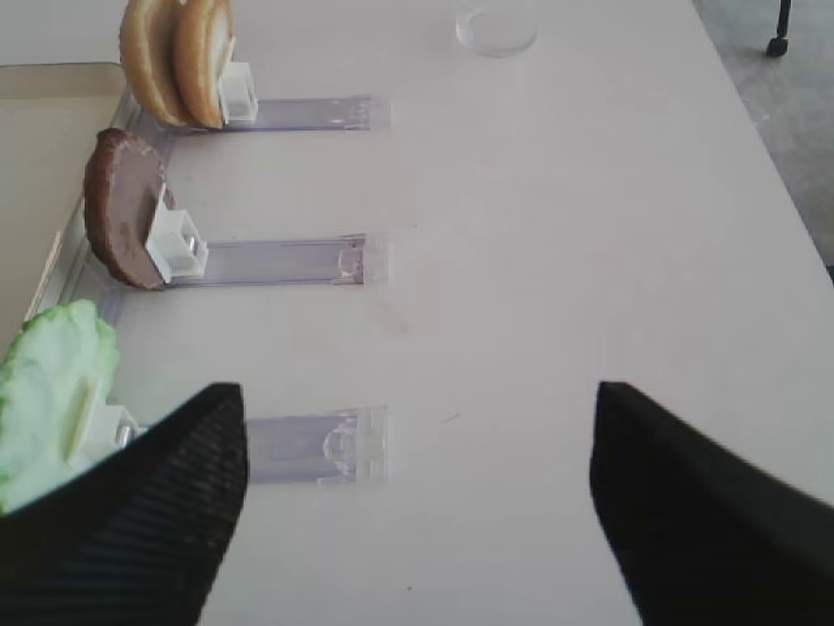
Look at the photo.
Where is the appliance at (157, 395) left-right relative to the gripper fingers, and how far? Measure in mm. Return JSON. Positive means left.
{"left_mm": null}

